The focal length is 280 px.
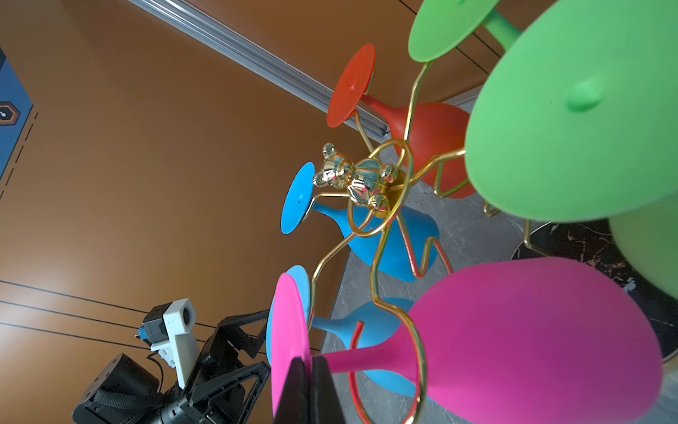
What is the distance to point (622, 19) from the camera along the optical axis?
8.5 cm

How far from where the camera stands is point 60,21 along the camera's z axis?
51.1 centimetres

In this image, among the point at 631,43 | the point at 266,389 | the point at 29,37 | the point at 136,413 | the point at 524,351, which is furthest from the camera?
the point at 266,389

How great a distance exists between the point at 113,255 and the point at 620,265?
2.639ft

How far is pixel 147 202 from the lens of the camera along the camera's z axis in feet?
1.942

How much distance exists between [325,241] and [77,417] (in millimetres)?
590

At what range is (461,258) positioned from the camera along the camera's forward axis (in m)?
0.476

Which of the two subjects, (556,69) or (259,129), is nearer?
(556,69)

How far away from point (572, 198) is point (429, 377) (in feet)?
0.262

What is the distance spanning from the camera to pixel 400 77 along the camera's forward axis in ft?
2.110

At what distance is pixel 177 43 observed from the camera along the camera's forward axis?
615mm

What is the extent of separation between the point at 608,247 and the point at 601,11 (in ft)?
1.020

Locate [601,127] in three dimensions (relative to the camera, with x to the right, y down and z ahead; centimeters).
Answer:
(6.9, -2.1, 8.3)

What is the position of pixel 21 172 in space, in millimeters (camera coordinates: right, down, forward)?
(-627, -74, 487)

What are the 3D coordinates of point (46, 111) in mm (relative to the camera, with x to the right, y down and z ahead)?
(-592, -190, 504)

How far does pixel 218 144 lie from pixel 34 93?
1.170 ft

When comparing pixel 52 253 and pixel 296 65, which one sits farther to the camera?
pixel 296 65

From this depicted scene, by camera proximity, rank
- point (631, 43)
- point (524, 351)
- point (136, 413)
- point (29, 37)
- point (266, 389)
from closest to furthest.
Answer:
point (631, 43)
point (524, 351)
point (136, 413)
point (29, 37)
point (266, 389)

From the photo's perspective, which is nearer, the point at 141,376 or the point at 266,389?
the point at 141,376

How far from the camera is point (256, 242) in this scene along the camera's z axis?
2.327 ft

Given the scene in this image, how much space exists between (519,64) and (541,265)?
0.269 feet

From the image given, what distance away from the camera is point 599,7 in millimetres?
90

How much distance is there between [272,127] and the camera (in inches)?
28.60
